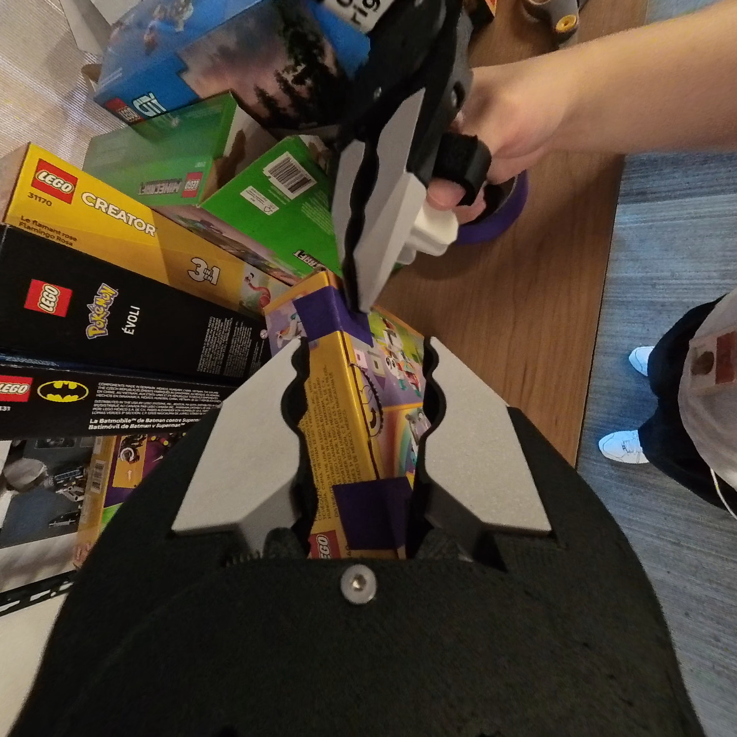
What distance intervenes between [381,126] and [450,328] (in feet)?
0.621

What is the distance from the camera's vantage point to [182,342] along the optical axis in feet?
0.943

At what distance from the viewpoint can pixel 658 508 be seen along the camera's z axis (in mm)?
1075

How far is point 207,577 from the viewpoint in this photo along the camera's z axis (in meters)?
0.051

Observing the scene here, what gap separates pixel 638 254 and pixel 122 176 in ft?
5.260

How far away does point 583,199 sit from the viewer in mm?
277

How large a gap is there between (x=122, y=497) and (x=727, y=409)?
65.4cm

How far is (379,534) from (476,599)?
7.9cm

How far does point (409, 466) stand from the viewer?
152 mm

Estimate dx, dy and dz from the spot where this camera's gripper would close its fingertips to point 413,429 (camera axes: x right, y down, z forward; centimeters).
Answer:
(2.5, 4.8, 1.8)

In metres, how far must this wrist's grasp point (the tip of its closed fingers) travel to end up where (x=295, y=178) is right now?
0.151

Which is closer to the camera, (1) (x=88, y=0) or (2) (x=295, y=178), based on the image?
(2) (x=295, y=178)

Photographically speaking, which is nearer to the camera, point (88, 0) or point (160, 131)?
point (160, 131)

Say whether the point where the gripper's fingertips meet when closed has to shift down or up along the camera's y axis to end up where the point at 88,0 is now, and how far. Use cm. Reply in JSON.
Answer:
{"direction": "up", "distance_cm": 42.6}

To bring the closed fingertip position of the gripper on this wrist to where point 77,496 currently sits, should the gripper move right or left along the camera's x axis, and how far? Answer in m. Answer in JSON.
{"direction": "left", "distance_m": 0.322}

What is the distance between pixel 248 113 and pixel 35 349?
0.769ft

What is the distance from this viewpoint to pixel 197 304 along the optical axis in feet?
0.967

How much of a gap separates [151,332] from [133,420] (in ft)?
0.249

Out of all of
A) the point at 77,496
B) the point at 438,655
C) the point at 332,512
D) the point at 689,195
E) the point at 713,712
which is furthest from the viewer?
the point at 689,195

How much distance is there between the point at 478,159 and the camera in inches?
5.97

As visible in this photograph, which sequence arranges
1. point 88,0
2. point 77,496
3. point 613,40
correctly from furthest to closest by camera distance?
point 88,0 → point 77,496 → point 613,40

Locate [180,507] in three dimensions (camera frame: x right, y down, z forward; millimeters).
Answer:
(-40, 30, 66)

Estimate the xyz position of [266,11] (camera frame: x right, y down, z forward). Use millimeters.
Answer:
(-58, -204, 176)

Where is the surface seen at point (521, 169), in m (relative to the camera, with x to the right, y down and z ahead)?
(0.104, -0.136, 0.212)

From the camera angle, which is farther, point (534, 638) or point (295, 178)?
point (295, 178)

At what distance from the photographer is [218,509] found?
65mm

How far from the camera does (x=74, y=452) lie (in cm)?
33.6
